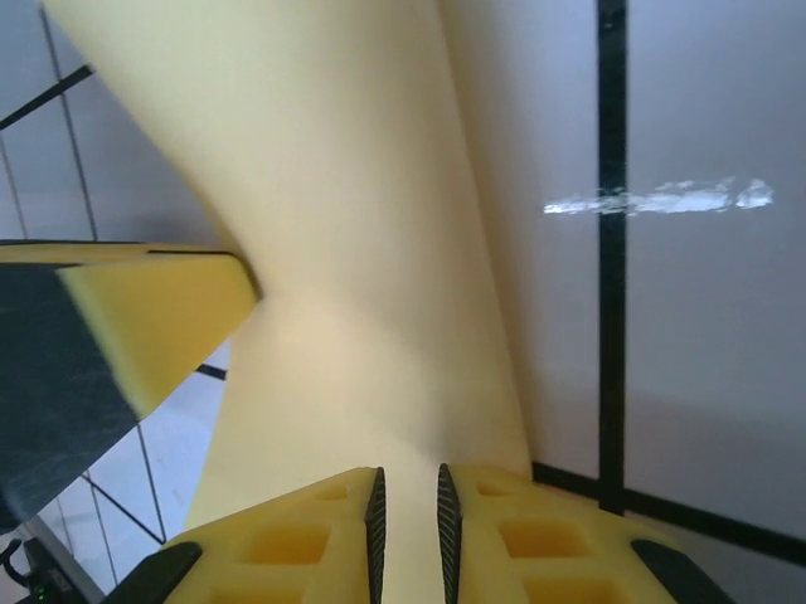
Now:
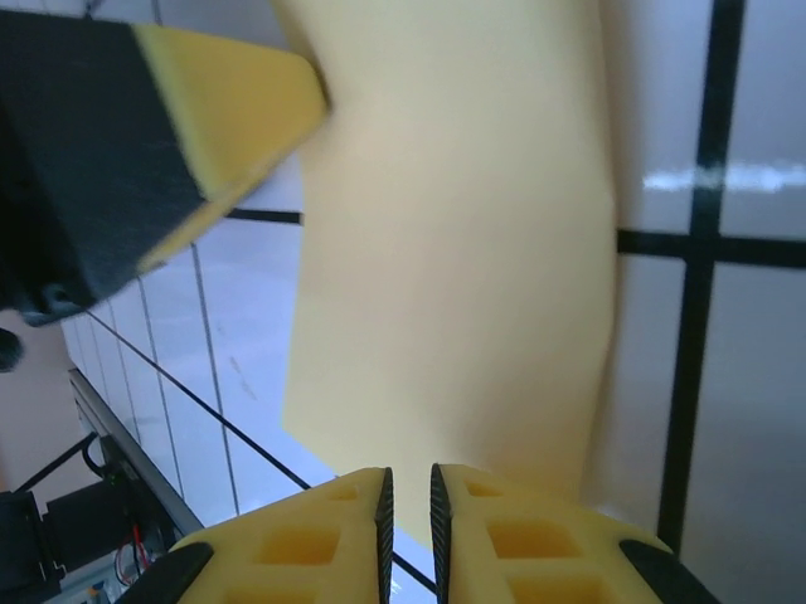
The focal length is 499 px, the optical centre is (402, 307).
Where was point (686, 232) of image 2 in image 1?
[597, 479]
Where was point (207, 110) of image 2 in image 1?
[140, 332]
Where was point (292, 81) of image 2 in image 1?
[224, 277]
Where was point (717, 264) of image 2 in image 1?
[625, 511]
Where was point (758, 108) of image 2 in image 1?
[645, 396]
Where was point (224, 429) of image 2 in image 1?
hidden
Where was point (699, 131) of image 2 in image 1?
[600, 401]
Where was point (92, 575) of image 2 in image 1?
out of view
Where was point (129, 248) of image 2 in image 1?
[63, 473]
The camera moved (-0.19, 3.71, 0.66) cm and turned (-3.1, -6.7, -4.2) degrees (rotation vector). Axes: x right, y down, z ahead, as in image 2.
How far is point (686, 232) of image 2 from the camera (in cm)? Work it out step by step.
Match in image 1: (597, 479)
Lens distortion: small
With the camera's turn undone = (597, 479) rotated by (3.1, 6.7, 4.2) degrees = (650, 474)
Disparity in y = 474 - 232 = 242 px
Pixels from centre = 474 - 307 = 167 px
Depth = (focal length × move down - pixels from centre × move ahead) / disparity = (499 × 3.71 - 167 × 0.66) / 242 = (1851.29 - 110.22) / 242 = 1741.07 / 242 = 7.2 cm
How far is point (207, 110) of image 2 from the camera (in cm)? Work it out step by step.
Match in image 1: (140, 332)
Lens distortion: small
With the camera's turn undone = (140, 332) rotated by (3.1, 6.7, 4.2) degrees = (210, 288)
Disparity in y = 288 - 110 = 178 px
Pixels from centre = 288 - 307 = -19 px
Depth = (focal length × move down - pixels from centre × move ahead) / disparity = (499 × 3.71 - (-19) × 0.66) / 178 = (1851.29 - (-12.54)) / 178 = 1863.83 / 178 = 10.5 cm
